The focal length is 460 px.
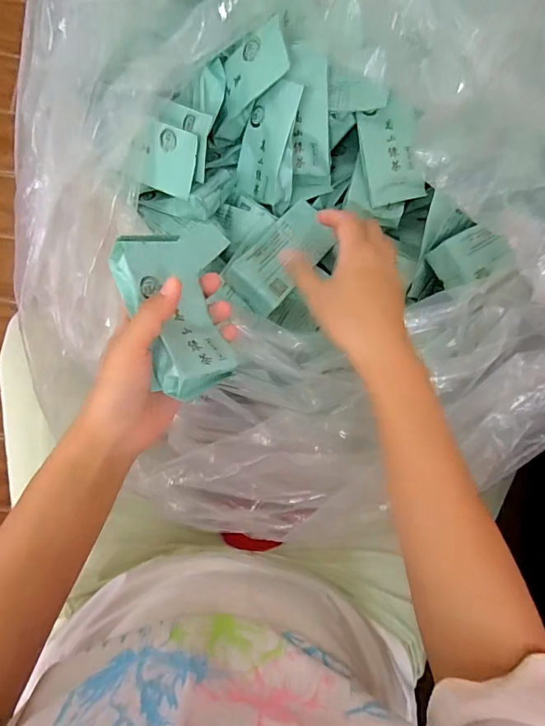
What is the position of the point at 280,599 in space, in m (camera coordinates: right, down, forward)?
(0.007, 0.197, 0.382)

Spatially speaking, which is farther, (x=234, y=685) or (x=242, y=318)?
(x=242, y=318)

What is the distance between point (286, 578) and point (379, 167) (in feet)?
1.267

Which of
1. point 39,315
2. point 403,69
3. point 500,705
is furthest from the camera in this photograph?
point 403,69

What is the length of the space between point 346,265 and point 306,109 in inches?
7.10

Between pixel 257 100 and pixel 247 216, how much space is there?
0.099 m

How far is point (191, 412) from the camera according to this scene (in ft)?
1.409

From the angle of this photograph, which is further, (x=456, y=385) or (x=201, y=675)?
(x=456, y=385)

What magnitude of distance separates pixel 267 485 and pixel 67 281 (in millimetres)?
234

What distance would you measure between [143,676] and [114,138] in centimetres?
38.4

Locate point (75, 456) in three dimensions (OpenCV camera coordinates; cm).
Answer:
(-12.8, 6.0, 29.6)

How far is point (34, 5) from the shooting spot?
337 millimetres

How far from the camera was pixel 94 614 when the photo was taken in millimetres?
387

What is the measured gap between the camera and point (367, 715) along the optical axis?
26.6cm

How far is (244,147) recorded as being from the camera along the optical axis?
438 mm

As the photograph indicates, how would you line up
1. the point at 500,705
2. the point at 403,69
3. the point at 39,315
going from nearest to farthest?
the point at 500,705
the point at 39,315
the point at 403,69

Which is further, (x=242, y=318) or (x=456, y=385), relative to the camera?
(x=242, y=318)

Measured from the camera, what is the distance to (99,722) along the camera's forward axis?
0.762 ft

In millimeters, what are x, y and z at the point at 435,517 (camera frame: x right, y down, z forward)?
(106, 100, 297)

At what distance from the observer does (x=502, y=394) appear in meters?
0.387

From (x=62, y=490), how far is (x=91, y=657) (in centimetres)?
13.0

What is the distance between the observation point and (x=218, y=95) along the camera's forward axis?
425mm

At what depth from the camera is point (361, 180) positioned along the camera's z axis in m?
0.433
